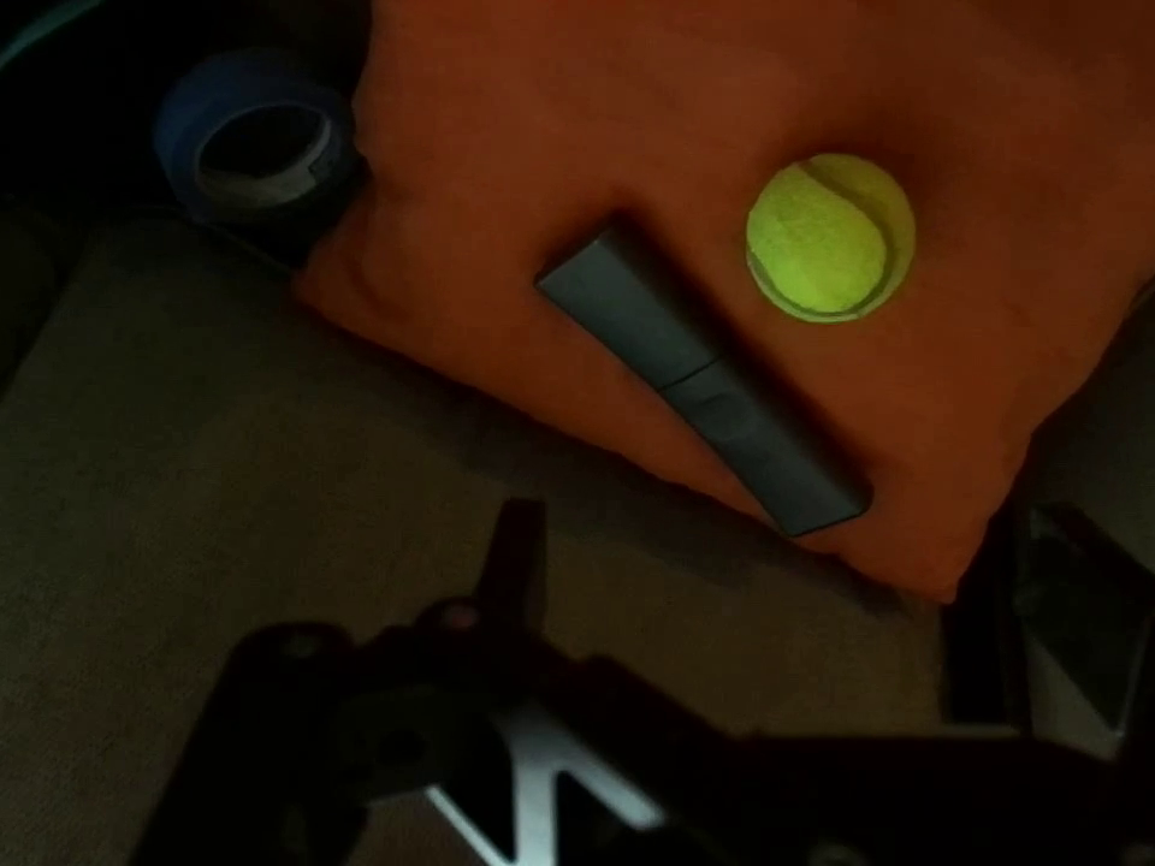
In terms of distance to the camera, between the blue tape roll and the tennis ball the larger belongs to the blue tape roll.
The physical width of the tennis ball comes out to 6.1 cm.
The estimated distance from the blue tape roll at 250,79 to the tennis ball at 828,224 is 30.8 cm.
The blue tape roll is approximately 9.9 cm in width.
